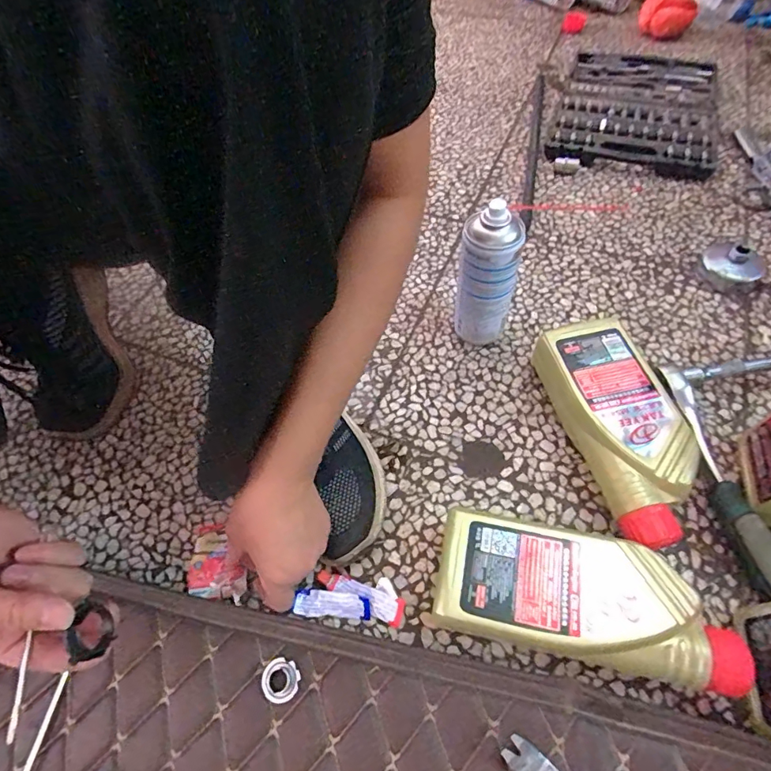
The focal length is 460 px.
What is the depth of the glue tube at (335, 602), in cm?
42.8
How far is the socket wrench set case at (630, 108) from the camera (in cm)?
83.7
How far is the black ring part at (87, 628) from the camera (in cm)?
29.4
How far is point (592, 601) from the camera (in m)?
0.361
